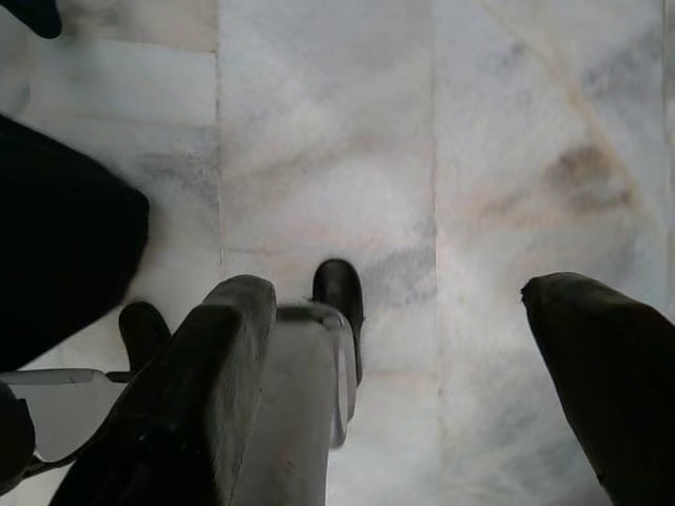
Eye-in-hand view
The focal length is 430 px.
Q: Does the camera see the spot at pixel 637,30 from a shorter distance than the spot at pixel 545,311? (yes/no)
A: no
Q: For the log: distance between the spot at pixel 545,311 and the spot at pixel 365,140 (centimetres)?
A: I get 53.7 cm.
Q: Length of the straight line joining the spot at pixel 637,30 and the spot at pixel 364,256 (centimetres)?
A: About 47.5 cm apart.
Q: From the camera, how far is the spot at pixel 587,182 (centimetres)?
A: Around 58.8 cm.
